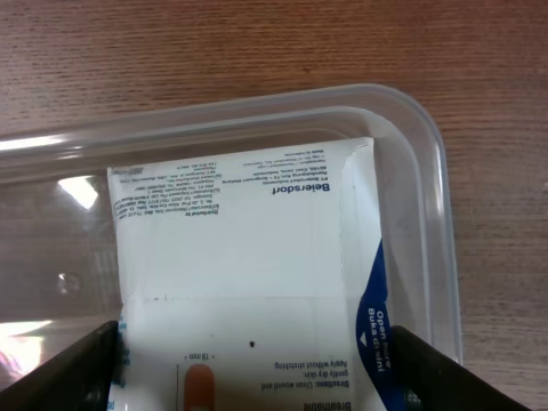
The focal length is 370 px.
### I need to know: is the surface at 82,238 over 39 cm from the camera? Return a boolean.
False

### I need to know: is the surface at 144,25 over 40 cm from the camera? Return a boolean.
False

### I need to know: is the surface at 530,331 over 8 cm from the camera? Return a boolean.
True

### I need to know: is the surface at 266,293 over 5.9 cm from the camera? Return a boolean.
True

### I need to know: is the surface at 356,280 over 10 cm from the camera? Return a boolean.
False

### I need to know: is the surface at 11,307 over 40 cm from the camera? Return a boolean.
False

